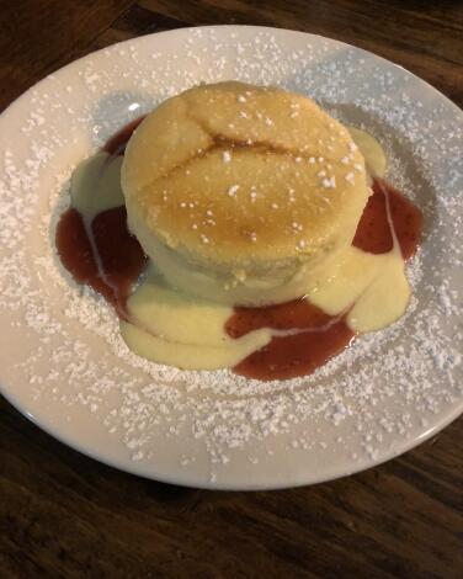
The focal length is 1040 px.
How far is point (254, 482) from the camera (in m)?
0.354
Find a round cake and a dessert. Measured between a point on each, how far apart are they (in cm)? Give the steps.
Round cake: pixel (243, 190), depth ≈ 40.6 cm
Dessert: pixel (241, 233), depth ≈ 39.9 cm
Gap in the image plane ≈ 1.7 cm
Depth gap = 40.6 - 39.9 = 0.7 cm
Straight-line distance = √(gap in the image plane² + depth gap²) = √(1.7² + 0.7²) = 1.8 cm
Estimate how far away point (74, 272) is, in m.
0.428
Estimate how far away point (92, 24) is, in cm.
52.0
